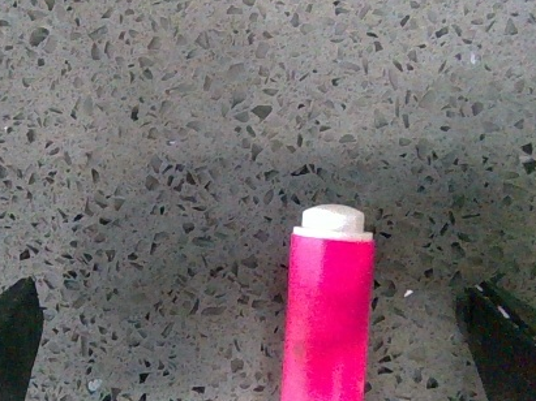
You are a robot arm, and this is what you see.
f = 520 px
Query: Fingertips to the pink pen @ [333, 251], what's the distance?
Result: 0.8 in
